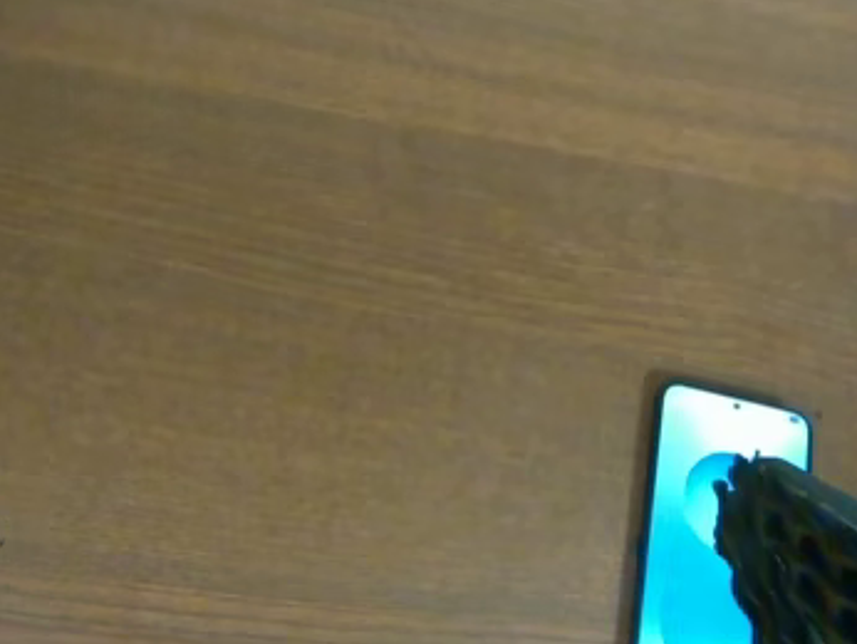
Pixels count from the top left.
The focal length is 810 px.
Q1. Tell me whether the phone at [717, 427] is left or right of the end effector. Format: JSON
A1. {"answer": "right"}

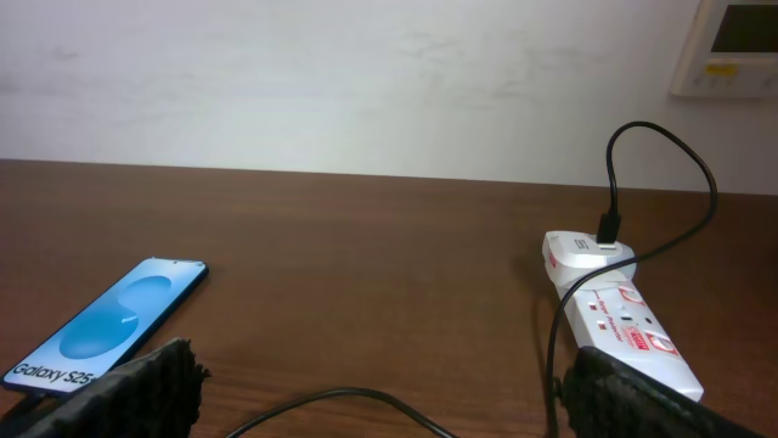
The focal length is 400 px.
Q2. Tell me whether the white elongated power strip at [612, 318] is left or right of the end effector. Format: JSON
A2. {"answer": "right"}

